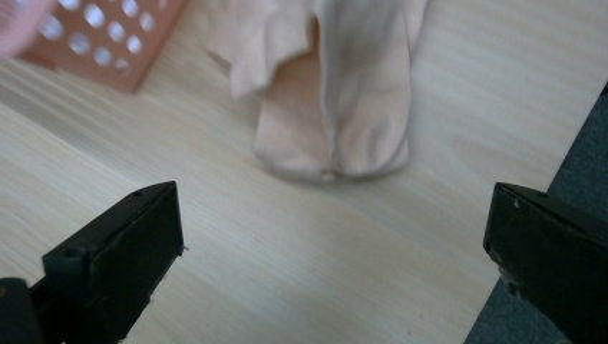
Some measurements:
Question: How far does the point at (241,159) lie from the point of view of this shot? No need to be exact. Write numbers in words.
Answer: Nineteen centimetres

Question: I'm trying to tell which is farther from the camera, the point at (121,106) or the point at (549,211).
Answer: The point at (121,106)

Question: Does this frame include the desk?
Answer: Yes

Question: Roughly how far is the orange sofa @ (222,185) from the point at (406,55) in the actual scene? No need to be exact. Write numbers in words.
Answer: Not in this picture

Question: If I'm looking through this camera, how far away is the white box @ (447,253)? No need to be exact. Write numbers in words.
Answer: Not in view

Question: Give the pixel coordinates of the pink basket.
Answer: (108,39)

